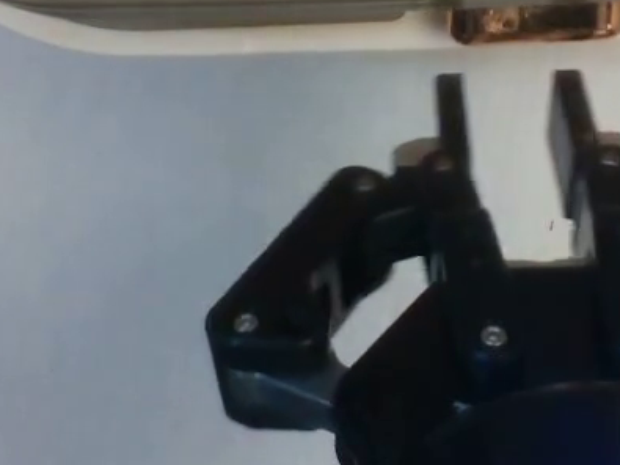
the camera and point (x=126, y=325) more than 20 cm apart? Yes or no? Yes
Is point (x=10, y=131) in excess of 100 cm from the lens? Yes or no? No
Depth reading at point (x=237, y=431)? Measure in cm. Digits only. 49.5
Please verify whether the lens is less than 20 cm from point (x=83, y=190). Yes or no? No
Tell me how far into the scene point (x=272, y=58) sits, measured from the camera. Measure in cm. Digits only. 41.1
